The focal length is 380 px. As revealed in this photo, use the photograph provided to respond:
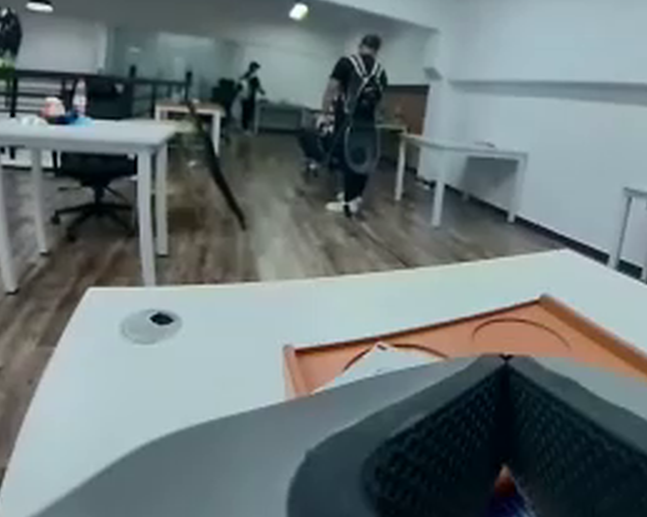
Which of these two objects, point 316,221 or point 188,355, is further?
point 316,221

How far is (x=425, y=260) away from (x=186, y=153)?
393.8cm

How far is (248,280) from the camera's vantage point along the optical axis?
7.271 feet

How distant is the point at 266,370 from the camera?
14.98 inches

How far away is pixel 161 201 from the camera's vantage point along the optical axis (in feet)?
7.674

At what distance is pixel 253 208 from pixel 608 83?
3.121 m

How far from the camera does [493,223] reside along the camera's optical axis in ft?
11.413

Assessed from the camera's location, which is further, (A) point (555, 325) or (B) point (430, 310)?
(B) point (430, 310)

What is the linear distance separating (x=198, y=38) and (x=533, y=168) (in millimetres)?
4976

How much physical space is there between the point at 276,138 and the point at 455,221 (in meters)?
3.770

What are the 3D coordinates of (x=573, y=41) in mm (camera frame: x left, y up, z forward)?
(-1965, 1827, 2325)

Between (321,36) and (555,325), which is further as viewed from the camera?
(321,36)

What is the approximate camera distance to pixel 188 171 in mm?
4414

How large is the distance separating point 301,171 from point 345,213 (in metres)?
1.801

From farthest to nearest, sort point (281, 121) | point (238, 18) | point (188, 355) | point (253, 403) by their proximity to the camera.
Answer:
point (281, 121) > point (238, 18) > point (188, 355) > point (253, 403)

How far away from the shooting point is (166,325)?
435 millimetres

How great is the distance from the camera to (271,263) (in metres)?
2.435

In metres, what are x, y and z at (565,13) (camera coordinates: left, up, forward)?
(-1.934, 2.131, 2.340)

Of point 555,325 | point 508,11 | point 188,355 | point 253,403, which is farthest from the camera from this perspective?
point 508,11

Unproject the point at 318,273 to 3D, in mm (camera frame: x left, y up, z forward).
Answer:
(30, -87, 2357)

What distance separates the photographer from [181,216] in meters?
3.050

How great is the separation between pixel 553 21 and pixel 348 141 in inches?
86.49

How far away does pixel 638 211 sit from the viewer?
2103 mm
